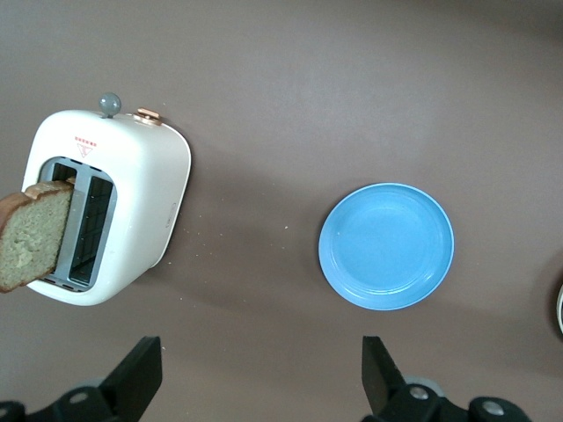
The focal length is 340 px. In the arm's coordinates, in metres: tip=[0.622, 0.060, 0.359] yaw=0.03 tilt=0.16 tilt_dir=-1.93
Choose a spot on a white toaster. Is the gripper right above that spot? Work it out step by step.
White toaster: at (142, 194)
Spot straight below the gripper: (292, 197)
Error right in the image ~ -0.161 m
Error up in the image ~ 0.034 m
Image right, in the arm's axes = (cos(yaw), sin(yaw)) = (cos(0.03), sin(0.03)) = (1.000, 0.030)
Image up, in the arm's axes = (-sin(yaw), cos(yaw)) = (-0.030, 1.000)
Move = error right * image right + error up * image up = -0.161 * (1.000, 0.030) + 0.034 * (-0.030, 1.000) = (-0.162, 0.029) m
New position = tip + move = (0.622, 0.060) + (-0.162, 0.029) = (0.460, 0.089) m
Length of the move = sqrt((-0.162)**2 + 0.029**2) = 0.165 m
Lined up (within 0.02 m)? 0.165 >= 0.02, so no
